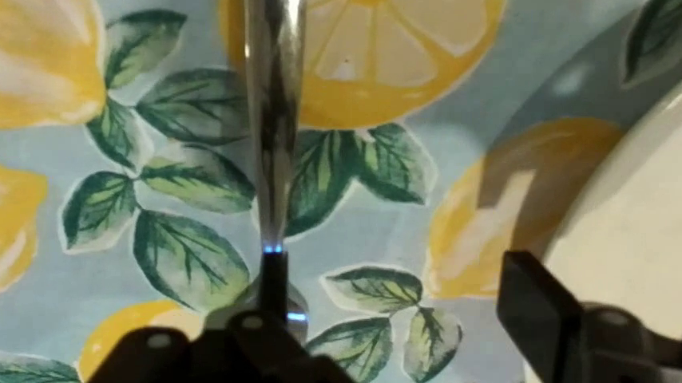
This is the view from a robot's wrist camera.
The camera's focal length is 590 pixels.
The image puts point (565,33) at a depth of 0.177 m.
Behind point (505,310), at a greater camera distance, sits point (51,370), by 0.047 m.
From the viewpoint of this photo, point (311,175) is 0.187 m away.
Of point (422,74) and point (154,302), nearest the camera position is point (422,74).
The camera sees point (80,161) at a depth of 0.172 m.
